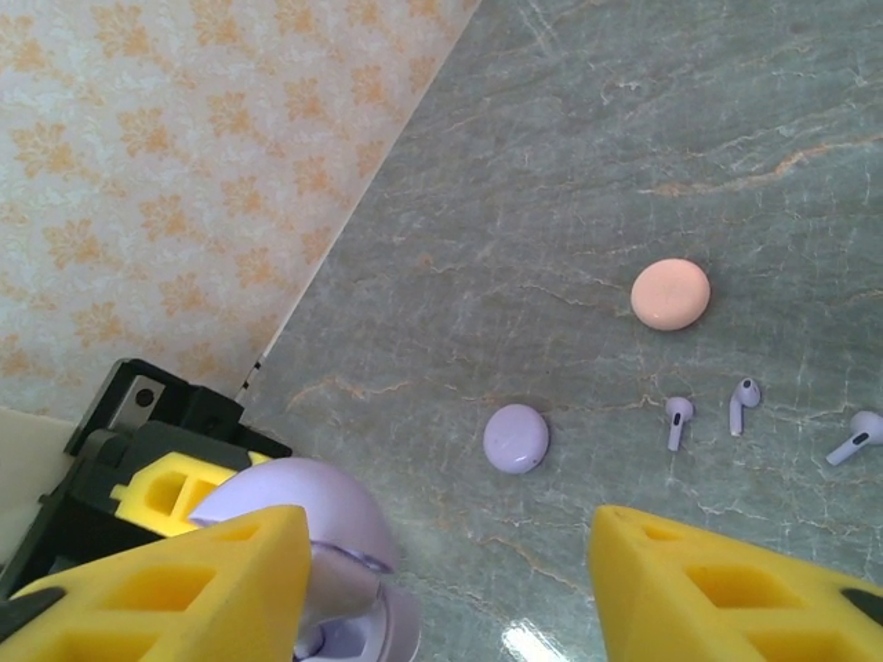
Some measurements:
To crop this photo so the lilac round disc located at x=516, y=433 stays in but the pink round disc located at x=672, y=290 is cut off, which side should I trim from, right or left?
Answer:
right
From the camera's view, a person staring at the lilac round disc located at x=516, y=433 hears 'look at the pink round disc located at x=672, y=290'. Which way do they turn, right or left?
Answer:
right
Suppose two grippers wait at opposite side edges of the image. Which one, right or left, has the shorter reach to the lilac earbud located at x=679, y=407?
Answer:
right
